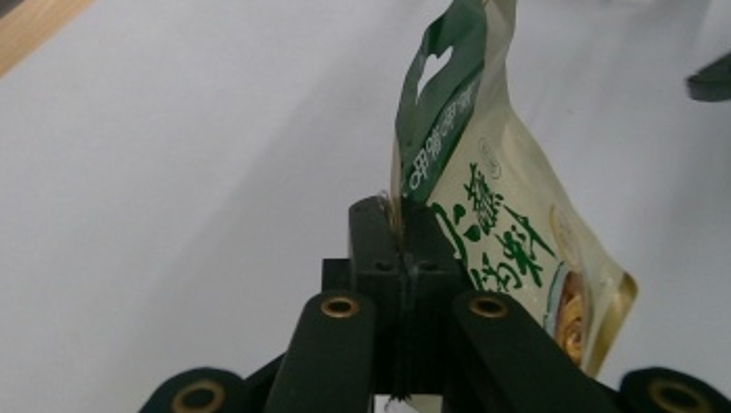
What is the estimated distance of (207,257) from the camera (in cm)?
23.7

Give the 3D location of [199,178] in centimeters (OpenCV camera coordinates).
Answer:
(-9.7, -1.7, 26.0)

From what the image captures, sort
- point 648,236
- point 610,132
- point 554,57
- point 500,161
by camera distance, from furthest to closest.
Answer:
point 554,57, point 610,132, point 648,236, point 500,161

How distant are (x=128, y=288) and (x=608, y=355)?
235mm

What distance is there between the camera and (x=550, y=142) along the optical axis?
26.5 centimetres

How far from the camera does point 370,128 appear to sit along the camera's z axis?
273 mm

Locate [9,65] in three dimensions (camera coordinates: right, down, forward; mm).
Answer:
(-278, -110, 336)

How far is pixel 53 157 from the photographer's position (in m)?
0.270

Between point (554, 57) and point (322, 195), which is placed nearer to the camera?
point (322, 195)

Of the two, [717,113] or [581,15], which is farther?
[581,15]

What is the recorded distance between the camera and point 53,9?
366 mm

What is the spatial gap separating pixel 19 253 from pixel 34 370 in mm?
69

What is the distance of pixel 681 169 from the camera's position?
0.254 meters

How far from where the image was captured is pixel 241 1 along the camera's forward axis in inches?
13.11

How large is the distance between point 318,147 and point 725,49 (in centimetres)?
26.3

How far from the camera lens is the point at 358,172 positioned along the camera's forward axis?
0.851ft

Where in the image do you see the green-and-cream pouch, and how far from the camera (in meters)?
(481,217), 0.156 meters

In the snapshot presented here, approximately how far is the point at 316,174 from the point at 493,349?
0.203m
